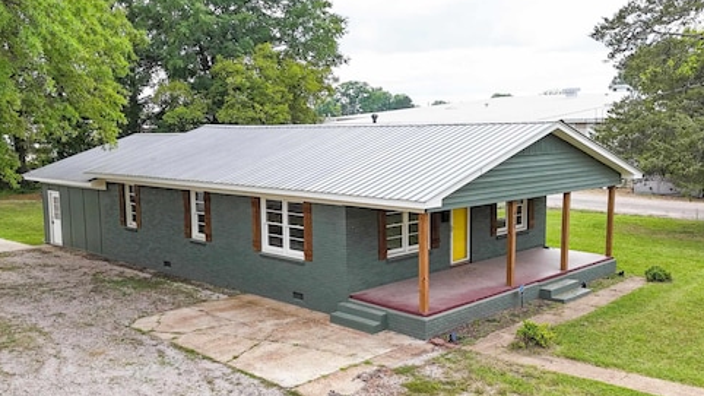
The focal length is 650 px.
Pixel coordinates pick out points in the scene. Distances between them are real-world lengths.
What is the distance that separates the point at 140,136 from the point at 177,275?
23.1ft

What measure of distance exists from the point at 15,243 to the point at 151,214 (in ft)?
23.8

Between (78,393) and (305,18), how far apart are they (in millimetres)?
28402

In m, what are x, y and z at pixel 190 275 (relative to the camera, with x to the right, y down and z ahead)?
(-3.58, 1.72, 14.38)

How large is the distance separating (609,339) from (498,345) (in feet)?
5.79

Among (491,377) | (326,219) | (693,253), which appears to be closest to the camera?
(491,377)

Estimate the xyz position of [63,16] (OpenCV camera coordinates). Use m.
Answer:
(-4.94, -3.10, 11.27)

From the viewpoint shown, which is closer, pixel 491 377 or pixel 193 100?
pixel 491 377

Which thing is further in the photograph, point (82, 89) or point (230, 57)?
point (230, 57)

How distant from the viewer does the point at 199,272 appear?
14139 millimetres

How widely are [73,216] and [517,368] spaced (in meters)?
14.0

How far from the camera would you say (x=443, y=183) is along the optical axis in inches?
387

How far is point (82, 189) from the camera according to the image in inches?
696

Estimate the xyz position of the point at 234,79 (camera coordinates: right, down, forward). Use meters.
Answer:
(-5.10, -5.12, 28.35)

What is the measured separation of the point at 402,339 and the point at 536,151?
4.52 metres

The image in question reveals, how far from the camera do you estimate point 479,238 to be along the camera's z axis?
14.1m

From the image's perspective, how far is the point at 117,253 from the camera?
655 inches

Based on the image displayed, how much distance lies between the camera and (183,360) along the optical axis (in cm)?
916

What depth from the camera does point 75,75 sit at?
510 inches

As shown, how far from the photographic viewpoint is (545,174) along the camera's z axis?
12.1 metres

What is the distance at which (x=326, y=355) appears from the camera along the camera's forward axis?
9.23 meters

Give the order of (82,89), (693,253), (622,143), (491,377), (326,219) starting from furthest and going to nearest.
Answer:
(622,143) → (693,253) → (82,89) → (326,219) → (491,377)
